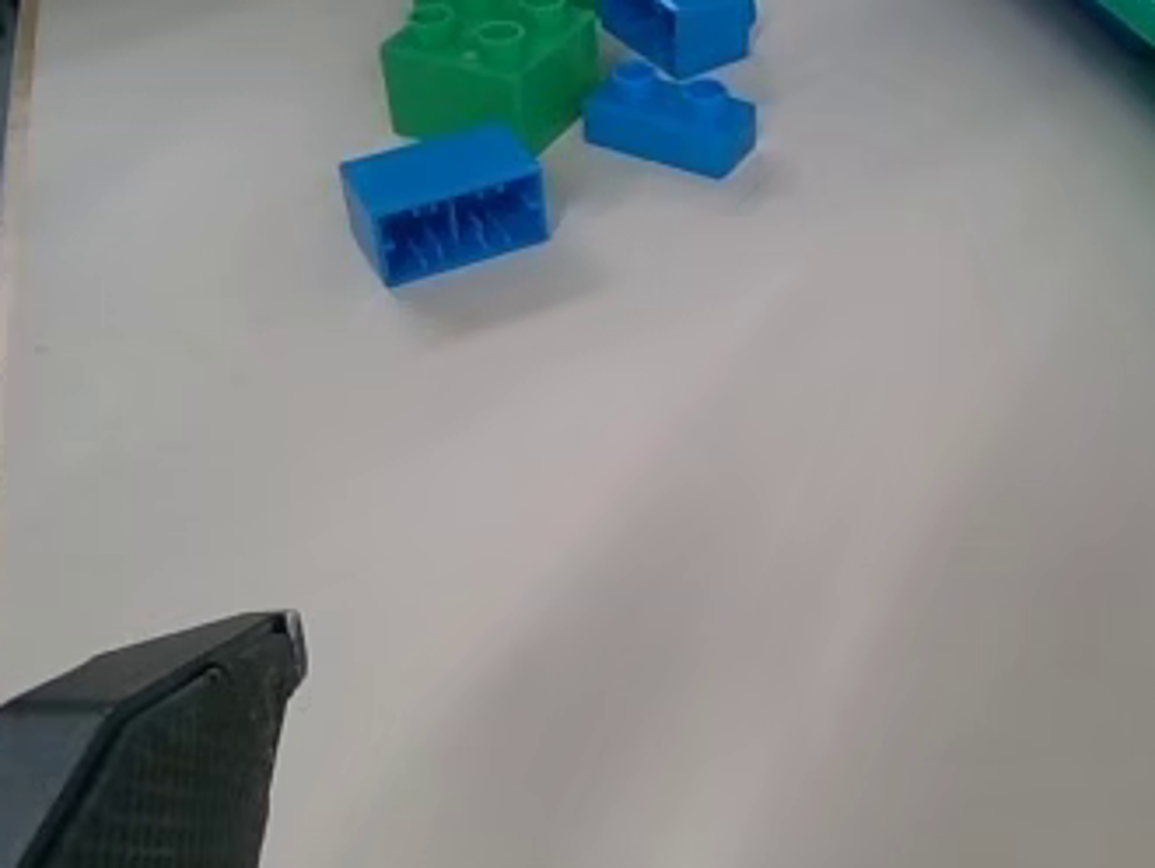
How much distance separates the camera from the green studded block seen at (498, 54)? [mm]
255 millimeters.
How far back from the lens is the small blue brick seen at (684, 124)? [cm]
25.7 centimeters.
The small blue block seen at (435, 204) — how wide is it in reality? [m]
0.022 meters.
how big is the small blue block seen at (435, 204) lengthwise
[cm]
3.3 centimeters.
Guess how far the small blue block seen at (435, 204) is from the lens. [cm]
23.0 centimeters.
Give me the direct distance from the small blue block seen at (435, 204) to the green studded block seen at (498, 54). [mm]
42 millimeters.
